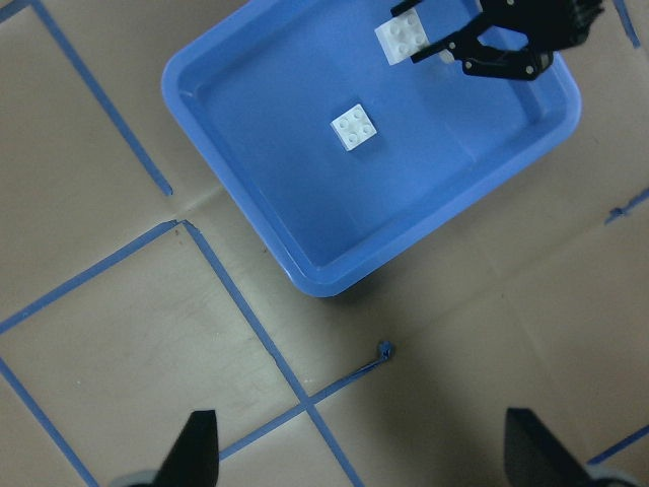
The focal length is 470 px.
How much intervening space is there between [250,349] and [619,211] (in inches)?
16.67

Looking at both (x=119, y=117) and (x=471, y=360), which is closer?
(x=119, y=117)

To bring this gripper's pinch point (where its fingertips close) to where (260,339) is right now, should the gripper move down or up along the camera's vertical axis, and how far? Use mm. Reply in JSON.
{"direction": "down", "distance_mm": 44}

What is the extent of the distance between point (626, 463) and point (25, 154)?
74.0 cm

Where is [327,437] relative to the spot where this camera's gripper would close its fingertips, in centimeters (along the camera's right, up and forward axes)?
(-1.4, -15.7, 35.7)

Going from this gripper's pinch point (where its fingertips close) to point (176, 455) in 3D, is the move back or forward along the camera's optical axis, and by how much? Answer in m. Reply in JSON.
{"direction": "back", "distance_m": 0.044}

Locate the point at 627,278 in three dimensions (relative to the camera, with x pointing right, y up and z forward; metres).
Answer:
(0.331, -0.040, 0.519)

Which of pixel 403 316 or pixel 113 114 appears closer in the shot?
pixel 113 114

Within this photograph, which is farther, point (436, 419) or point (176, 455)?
point (436, 419)

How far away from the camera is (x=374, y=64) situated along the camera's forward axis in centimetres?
46.3

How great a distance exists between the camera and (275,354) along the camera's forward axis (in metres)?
0.500

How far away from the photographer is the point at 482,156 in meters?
0.485

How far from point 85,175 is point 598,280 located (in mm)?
550

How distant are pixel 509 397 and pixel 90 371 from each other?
45.5 centimetres

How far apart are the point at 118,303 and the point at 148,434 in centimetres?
14.6

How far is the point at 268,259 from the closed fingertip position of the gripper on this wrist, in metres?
0.335

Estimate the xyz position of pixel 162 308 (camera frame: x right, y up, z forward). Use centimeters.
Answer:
(-17.1, -6.8, 48.3)

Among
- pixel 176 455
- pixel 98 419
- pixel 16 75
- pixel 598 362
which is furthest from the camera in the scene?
pixel 598 362

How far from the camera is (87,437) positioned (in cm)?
49.6

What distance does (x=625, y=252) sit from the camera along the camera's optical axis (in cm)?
51.4

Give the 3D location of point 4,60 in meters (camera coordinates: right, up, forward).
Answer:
(-0.305, 0.172, 0.438)

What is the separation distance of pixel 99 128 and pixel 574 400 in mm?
586

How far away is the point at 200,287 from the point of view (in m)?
0.483

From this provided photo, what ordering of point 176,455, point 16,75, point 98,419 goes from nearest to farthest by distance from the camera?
point 176,455
point 16,75
point 98,419

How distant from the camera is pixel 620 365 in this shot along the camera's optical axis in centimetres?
53.4

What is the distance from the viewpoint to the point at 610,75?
1.592 feet

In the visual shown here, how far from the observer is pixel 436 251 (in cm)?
49.7
